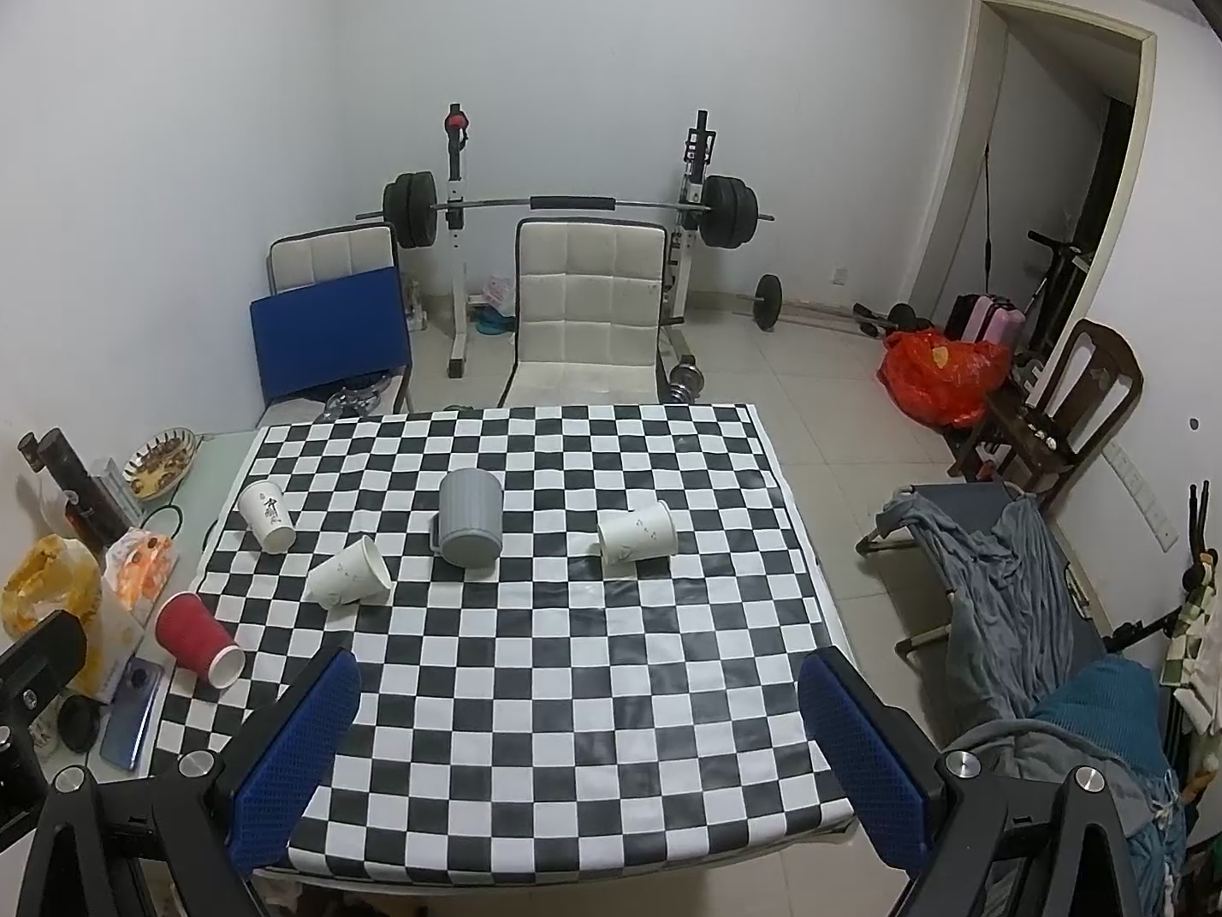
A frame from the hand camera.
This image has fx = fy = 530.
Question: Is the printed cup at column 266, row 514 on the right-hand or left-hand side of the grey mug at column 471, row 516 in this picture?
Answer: Left.

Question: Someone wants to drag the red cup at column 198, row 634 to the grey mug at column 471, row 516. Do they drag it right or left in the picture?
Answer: Right.

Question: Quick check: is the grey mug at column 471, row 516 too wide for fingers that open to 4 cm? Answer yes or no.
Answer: Yes.

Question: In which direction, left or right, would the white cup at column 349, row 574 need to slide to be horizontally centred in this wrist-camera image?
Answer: Right.

